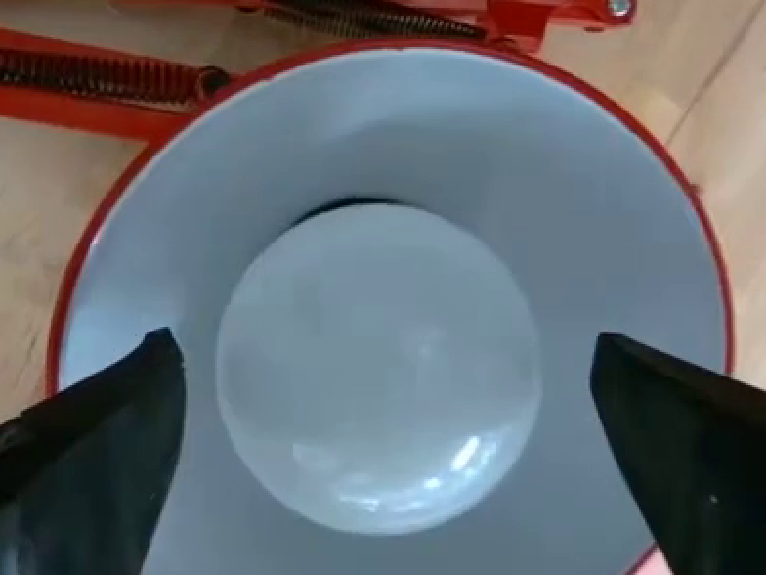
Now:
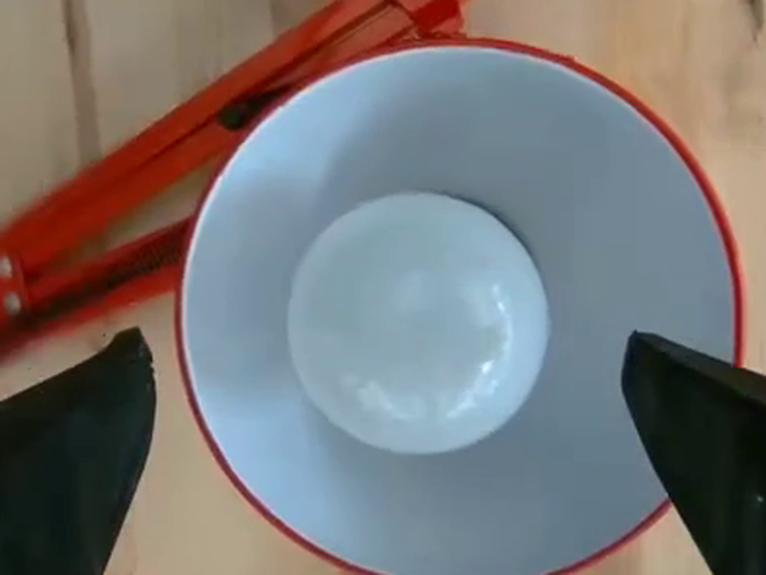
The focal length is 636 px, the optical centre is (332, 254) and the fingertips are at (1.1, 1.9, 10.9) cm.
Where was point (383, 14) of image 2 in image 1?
out of view
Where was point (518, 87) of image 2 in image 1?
[591, 151]
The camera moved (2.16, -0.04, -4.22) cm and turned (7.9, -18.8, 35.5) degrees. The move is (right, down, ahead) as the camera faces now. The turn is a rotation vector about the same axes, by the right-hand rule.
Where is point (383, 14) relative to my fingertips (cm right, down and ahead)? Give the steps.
In image 1: out of view, so can't triangulate
Depth by eye ≈ 20.6 cm
Right of the camera = (x - centre x) * depth / focal length = (383 - 332) * 20.6 / 636 = 1.7 cm
Down from the camera = (y - centre y) * depth / focal length = (14 - 254) * 20.6 / 636 = -7.8 cm
Offset = (right, down, depth) - fingertips = (1.7, -7.8, 20.6) - (1.1, 1.9, 10.9) = (0.6, -9.7, 9.7) cm
Between the fingers? no
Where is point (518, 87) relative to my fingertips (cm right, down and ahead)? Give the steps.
In image 1: (591, 151)
Lens distortion: small
Without the rotation = (591, 151) rotated by (-7.9, 18.8, -35.5) degrees = (745, 4)
Disparity in x = 745 - 518 = 227 px
Pixels from centre = 745 - 332 = 413 px
Depth = (focal length * move right - pixels from centre * move ahead) / disparity = (636 * 2.16 - 413 * (-4.22)) / 227 = (1373.76 - (-1742.86)) / 227 = 3116.62 / 227 = 13.7 cm
Right of the camera = (x - centre x) * depth / focal length = (518 - 332) * 13.7 / 636 = 4.0 cm
Down from the camera = (y - centre y) * depth / focal length = (87 - 254) * 13.7 / 636 = -3.6 cm
Offset = (right, down, depth) - fingertips = (4.0, -3.6, 13.7) - (1.1, 1.9, 10.9) = (2.9, -5.5, 2.8) cm
Between the fingers? no
